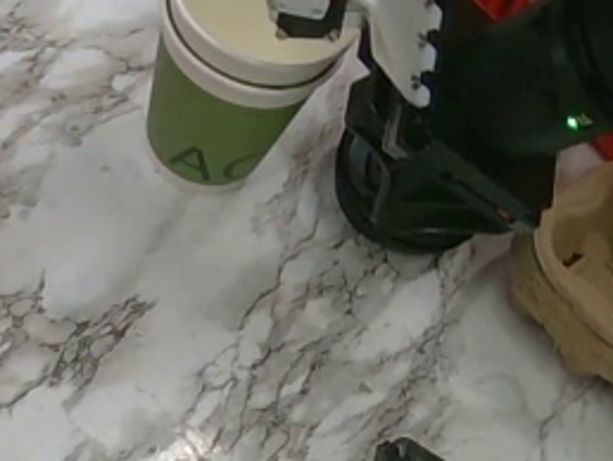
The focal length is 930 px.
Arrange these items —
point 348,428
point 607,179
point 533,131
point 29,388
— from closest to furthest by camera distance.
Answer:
1. point 533,131
2. point 29,388
3. point 348,428
4. point 607,179

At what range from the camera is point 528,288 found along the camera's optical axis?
49.5 centimetres

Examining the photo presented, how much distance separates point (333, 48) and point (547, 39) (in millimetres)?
95

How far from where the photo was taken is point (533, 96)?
368 millimetres

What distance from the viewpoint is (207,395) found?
1.498 feet

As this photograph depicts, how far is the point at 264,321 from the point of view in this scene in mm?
488

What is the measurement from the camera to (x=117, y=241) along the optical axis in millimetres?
482

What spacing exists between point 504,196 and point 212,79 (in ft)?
0.44

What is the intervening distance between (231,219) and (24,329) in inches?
5.14

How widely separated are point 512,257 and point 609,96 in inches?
6.48

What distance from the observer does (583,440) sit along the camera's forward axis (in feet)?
1.70

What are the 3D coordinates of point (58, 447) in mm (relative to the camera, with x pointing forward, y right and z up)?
(418, -116, -101)

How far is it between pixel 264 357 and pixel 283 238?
72 millimetres

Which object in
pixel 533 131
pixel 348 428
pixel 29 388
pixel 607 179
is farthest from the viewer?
pixel 607 179

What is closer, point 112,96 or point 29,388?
point 29,388

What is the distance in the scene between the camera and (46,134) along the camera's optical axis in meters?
0.50

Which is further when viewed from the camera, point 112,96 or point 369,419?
point 112,96

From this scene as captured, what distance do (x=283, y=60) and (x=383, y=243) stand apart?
0.15m

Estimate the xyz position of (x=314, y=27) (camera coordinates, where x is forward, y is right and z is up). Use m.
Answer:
(0.352, 0.002, 0.073)

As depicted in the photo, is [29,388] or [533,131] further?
[29,388]

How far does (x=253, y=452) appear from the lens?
1.476 feet

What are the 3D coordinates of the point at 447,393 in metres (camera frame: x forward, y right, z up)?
(0.504, 0.074, -0.087)

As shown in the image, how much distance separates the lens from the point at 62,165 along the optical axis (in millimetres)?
493
